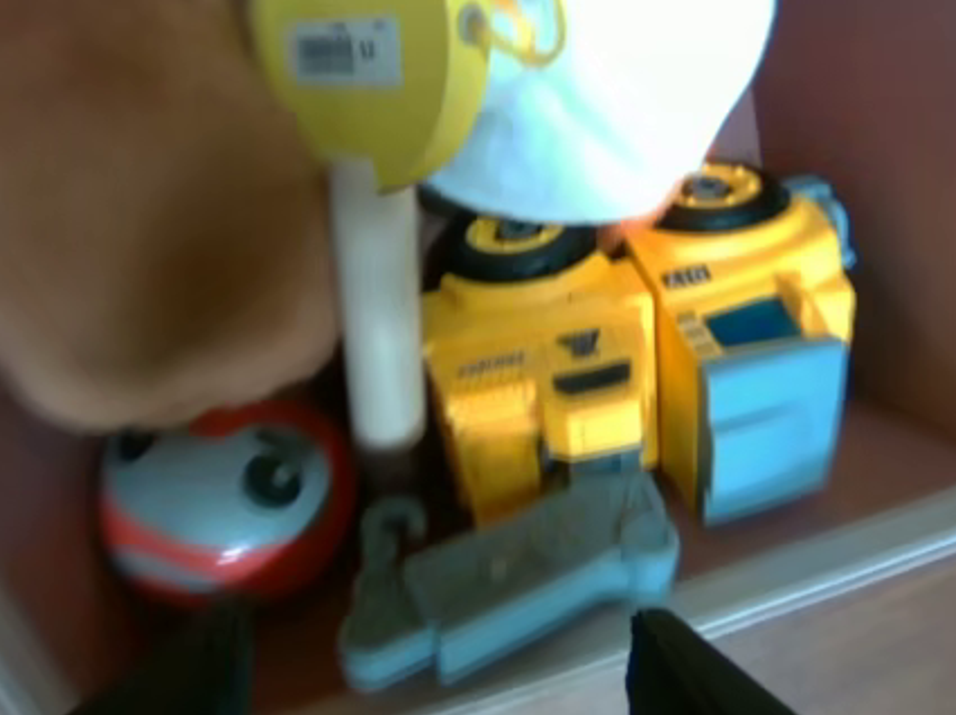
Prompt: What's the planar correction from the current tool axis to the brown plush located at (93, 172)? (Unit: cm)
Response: It's 5.2 cm left and 5.2 cm up.

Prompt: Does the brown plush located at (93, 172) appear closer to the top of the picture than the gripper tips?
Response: Yes.

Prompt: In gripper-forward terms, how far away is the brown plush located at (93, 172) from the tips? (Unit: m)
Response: Estimated 0.041 m.

